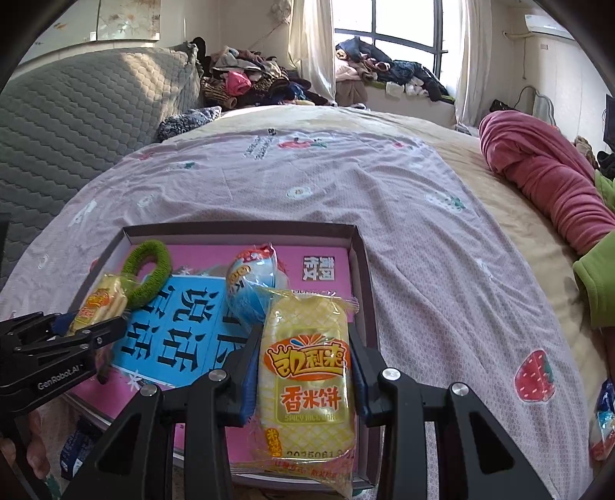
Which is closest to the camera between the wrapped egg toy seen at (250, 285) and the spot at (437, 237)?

the wrapped egg toy seen at (250, 285)

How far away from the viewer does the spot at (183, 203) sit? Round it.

12 inches

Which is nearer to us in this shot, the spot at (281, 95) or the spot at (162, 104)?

the spot at (162, 104)

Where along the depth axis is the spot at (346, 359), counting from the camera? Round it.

4 inches

